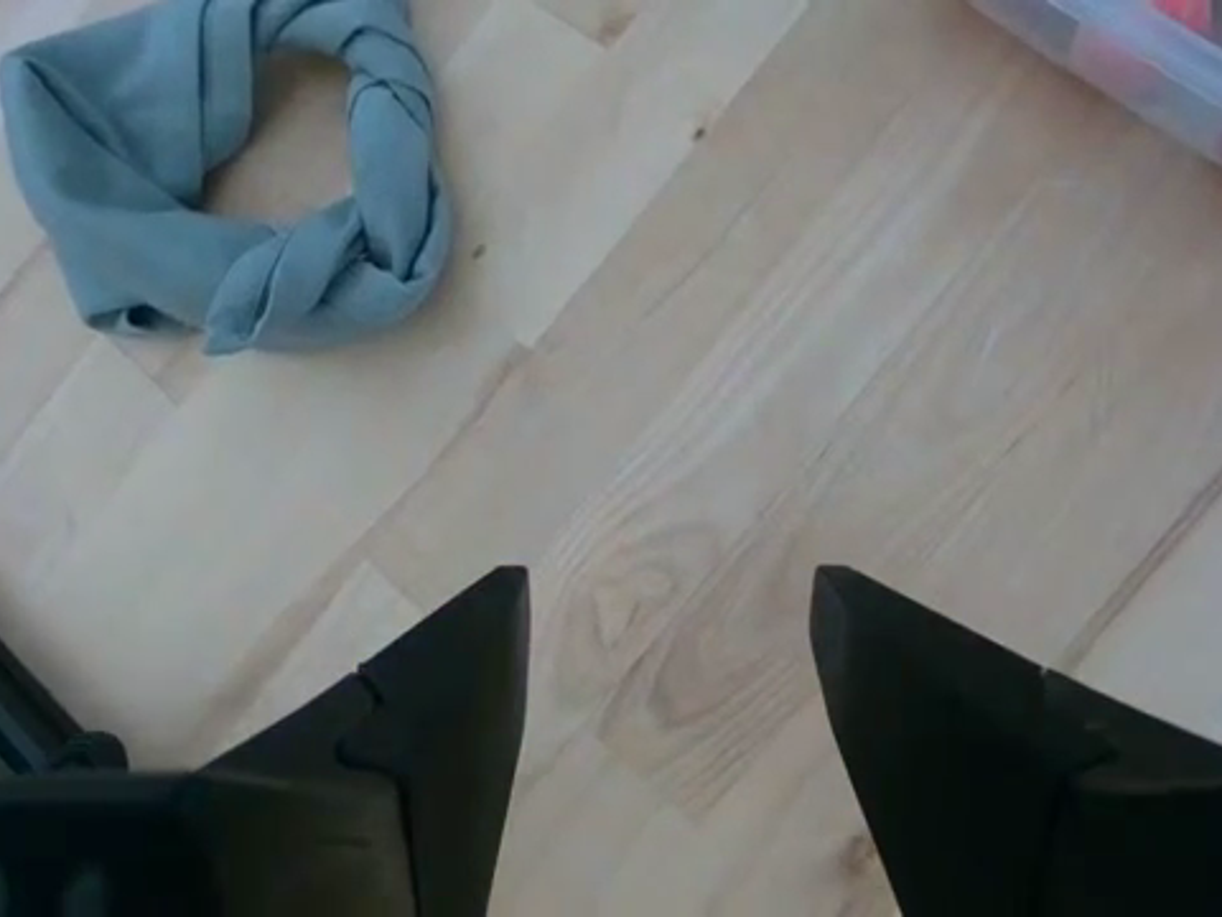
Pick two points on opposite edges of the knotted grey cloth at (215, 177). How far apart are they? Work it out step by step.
True size ≈ 12.6 cm
Edge pixels: (29, 204), (430, 146)
Apparent size = sqrt((430 - 29)^2 + (204 - 146)^2) = 405 px
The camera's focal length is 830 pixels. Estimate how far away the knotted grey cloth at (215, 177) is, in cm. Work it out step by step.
Depth = focal length * true size / apparent size = 830 * 12.6 / 405 = 25.8 cm
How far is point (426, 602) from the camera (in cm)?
27.9
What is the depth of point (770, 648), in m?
0.257
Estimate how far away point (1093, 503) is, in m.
0.243
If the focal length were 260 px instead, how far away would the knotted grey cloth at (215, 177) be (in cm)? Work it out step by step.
Depth = focal length * true size / apparent size = 260 * 12.6 / 405 = 8.1 cm
